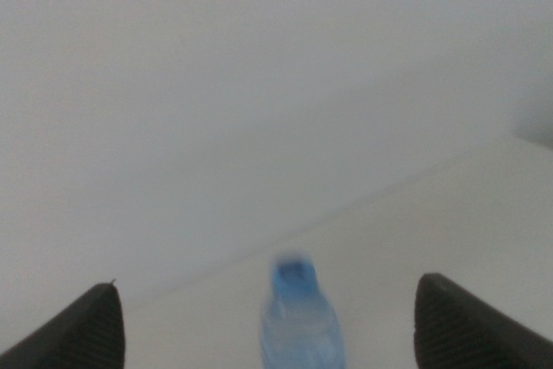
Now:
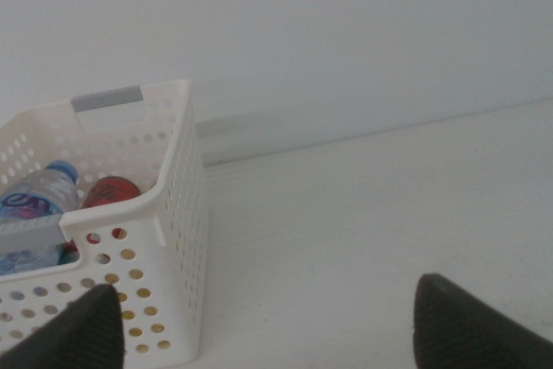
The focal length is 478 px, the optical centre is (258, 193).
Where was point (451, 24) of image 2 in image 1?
[202, 184]
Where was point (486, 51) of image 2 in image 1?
[243, 198]
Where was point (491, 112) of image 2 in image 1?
[260, 251]
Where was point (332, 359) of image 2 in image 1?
out of view
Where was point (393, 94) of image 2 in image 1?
[158, 260]
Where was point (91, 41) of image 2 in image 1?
out of view
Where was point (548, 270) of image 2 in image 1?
out of view
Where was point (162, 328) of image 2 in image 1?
out of view
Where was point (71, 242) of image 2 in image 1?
out of view
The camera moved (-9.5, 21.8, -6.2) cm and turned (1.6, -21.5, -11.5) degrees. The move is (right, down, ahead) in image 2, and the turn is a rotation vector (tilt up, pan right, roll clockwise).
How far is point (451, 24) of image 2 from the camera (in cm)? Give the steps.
Same point in image 1: (202, 184)
Lens distortion: small
With the camera's turn undone = (202, 184) rotated by (-1.6, 21.5, 11.5) degrees = (385, 205)
Disparity in y = 205 - 24 = 181 px
Pixels from centre = 205 - 193 = 12 px
Depth = (focal length * move down - pixels from centre * move ahead) / disparity = (478 * 21.8 - 12 * (-6.2)) / 181 = (10420.4 - (-74.4)) / 181 = 10494.8 / 181 = 58.0 cm
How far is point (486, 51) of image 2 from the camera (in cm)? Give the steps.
Same point in image 1: (243, 198)
Lens distortion: small
With the camera's turn undone = (243, 198) rotated by (-1.6, 21.5, 11.5) degrees = (426, 228)
Disparity in y = 228 - 51 = 177 px
Pixels from centre = 228 - 193 = 35 px
Depth = (focal length * move down - pixels from centre * move ahead) / disparity = (478 * 21.8 - 35 * (-6.2)) / 177 = (10420.4 - (-217)) / 177 = 10637.4 / 177 = 60.1 cm
